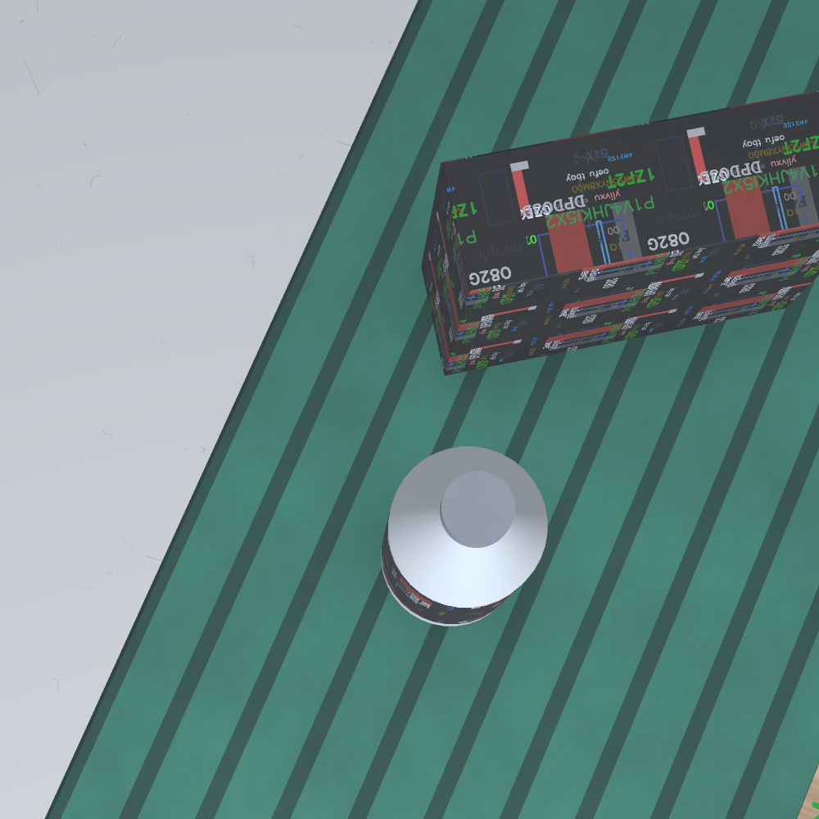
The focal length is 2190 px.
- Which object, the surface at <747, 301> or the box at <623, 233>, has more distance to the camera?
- the surface at <747, 301>
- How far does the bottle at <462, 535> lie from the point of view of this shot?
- 88.2 cm
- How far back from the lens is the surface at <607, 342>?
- 110.1 cm
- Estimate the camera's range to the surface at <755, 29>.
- 113.5 cm
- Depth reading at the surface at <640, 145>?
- 92.1 cm
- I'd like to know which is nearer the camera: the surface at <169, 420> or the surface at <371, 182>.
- the surface at <371, 182>
